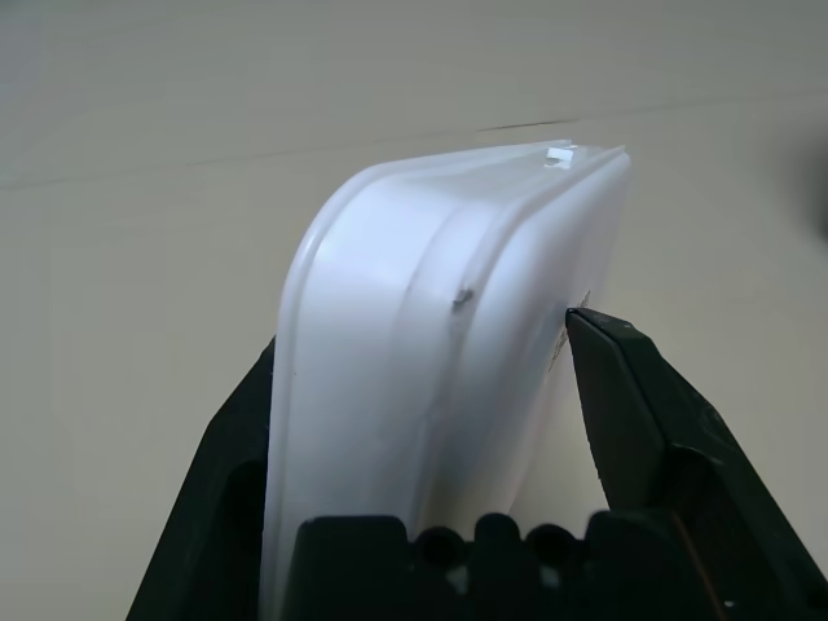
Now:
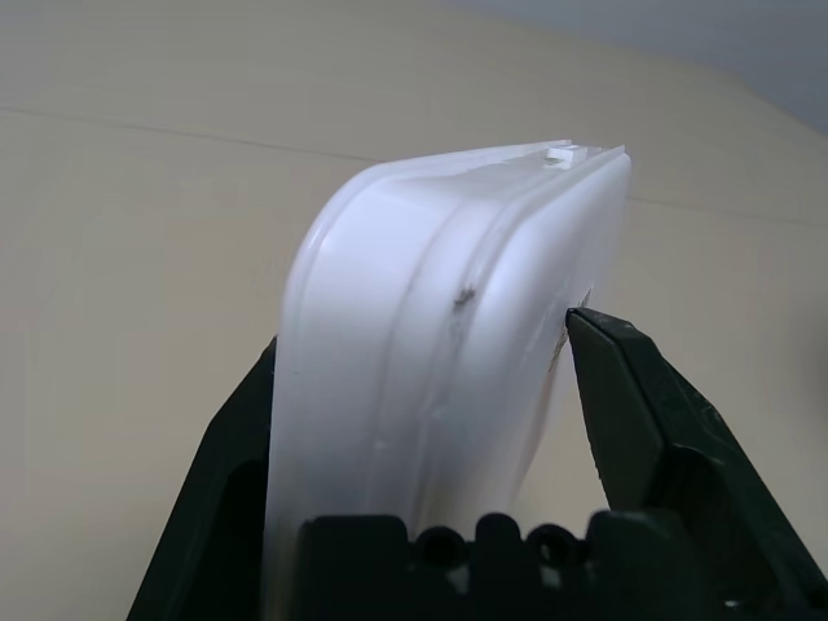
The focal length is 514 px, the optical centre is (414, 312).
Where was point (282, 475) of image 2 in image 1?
moved
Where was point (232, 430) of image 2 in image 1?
on the gripper
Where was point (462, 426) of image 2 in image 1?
moved
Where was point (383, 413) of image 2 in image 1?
moved
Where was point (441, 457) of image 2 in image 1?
moved
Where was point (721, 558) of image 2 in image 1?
on the gripper
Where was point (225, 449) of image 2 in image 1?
on the gripper
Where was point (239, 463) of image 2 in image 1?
on the gripper
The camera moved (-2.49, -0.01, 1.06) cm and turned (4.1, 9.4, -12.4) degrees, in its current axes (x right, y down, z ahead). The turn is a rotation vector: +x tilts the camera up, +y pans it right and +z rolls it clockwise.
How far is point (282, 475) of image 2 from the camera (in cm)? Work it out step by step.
Match in image 1: it moved, so can't triangulate
Depth by eye ≈ 7.9 cm
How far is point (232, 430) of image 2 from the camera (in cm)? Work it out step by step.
Match in image 1: it moves with the camera, so can't triangulate
Depth by eye ≈ 8.0 cm
